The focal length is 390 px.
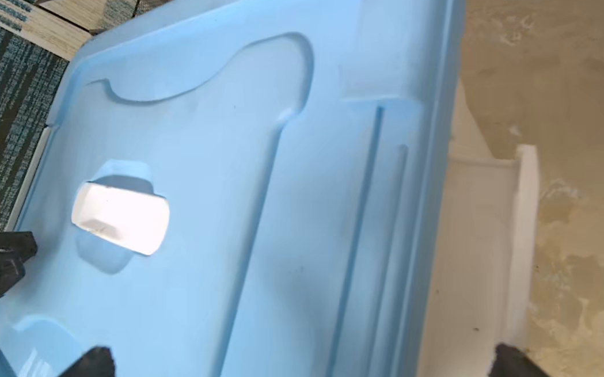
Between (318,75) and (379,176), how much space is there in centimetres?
4.9

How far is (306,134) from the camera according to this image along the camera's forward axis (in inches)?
5.41

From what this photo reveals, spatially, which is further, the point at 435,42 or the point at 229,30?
the point at 229,30

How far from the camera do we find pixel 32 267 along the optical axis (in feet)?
0.871

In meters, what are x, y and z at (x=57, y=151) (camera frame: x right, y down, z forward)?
(-0.186, -0.028, 0.295)

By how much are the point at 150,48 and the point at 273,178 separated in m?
0.161

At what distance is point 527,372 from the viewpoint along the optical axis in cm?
8.6

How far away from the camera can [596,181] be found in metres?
0.221

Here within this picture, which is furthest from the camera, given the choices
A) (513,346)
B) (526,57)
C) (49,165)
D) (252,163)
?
(49,165)

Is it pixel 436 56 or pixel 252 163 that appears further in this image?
pixel 252 163

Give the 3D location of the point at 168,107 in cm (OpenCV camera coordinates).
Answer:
(-7.3, -4.2, 20.9)

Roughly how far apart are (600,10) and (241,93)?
240 mm

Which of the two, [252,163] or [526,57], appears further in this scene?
[526,57]

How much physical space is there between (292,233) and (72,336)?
15.0cm

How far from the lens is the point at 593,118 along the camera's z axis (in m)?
0.229

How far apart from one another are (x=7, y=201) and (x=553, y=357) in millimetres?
695

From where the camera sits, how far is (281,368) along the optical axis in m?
0.119

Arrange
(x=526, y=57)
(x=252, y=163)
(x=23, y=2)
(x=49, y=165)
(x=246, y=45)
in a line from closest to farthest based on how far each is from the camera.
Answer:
(x=252, y=163) < (x=246, y=45) < (x=526, y=57) < (x=49, y=165) < (x=23, y=2)

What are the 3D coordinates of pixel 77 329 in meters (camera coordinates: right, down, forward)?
(-0.115, 0.066, 0.206)

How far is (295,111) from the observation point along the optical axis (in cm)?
14.3

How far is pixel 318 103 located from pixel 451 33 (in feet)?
0.158

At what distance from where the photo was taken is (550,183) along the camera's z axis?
236mm

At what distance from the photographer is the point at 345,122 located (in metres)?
0.126
